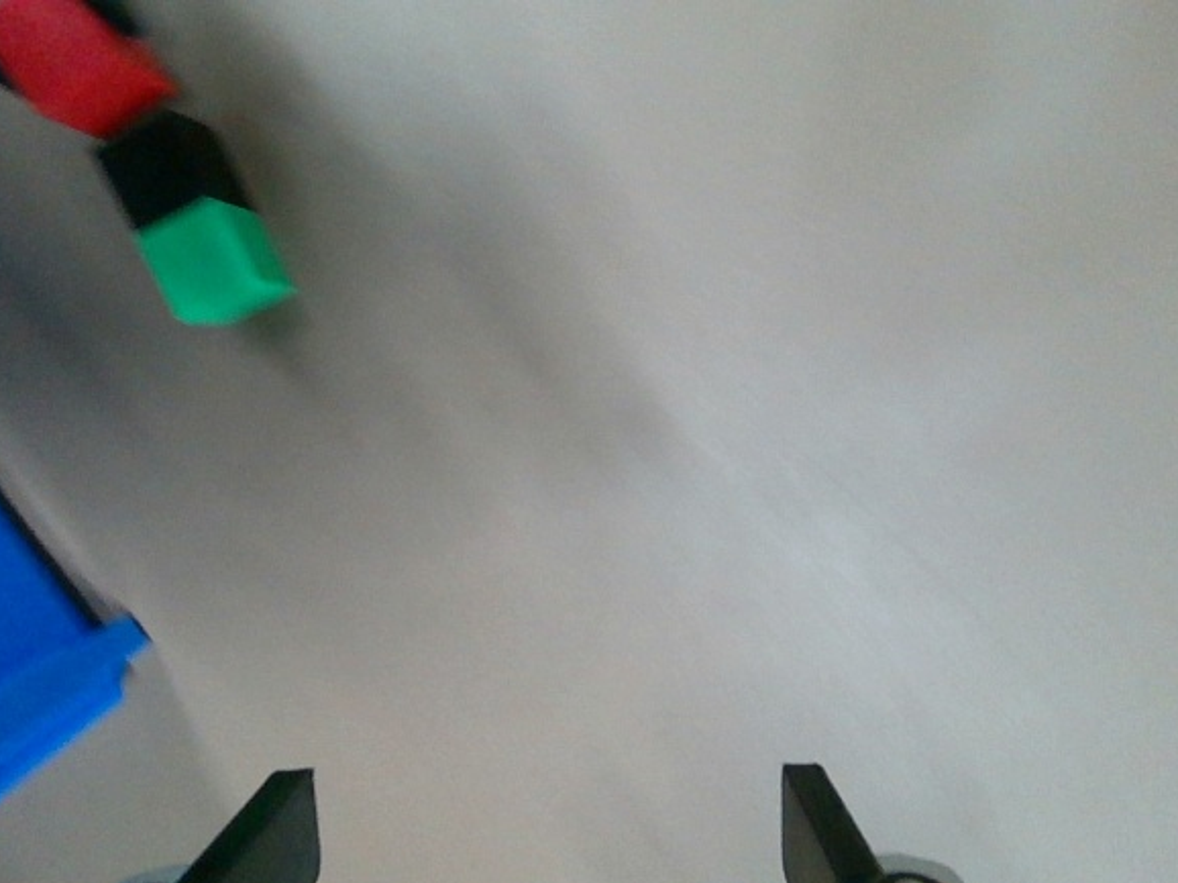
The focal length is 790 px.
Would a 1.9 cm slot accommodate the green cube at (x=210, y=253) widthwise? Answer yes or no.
No

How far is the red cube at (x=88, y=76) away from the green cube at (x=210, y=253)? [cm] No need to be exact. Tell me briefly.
Between the red cube at (x=88, y=76) and the green cube at (x=210, y=253), the distance is 6 cm.

